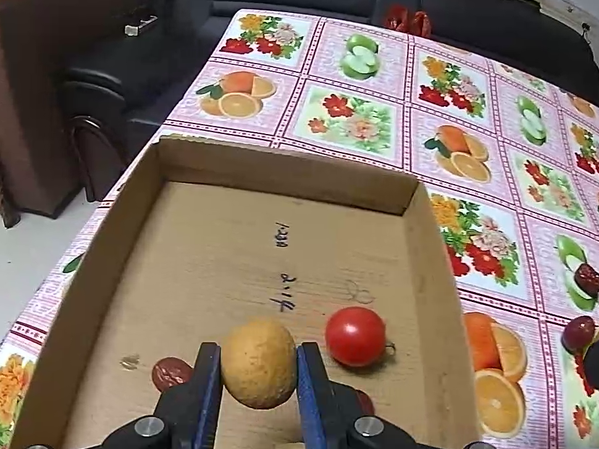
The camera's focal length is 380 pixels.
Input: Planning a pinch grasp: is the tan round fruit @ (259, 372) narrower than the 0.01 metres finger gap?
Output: No.
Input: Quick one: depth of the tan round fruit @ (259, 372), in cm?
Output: Roughly 10.8 centimetres.
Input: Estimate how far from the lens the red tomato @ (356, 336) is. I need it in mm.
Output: Roughly 185 millimetres.
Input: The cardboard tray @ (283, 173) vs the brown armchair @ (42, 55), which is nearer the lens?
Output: The cardboard tray.
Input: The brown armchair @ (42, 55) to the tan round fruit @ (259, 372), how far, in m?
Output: Roughly 1.290 metres.
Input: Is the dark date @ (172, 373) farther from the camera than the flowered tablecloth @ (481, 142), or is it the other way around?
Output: The flowered tablecloth.
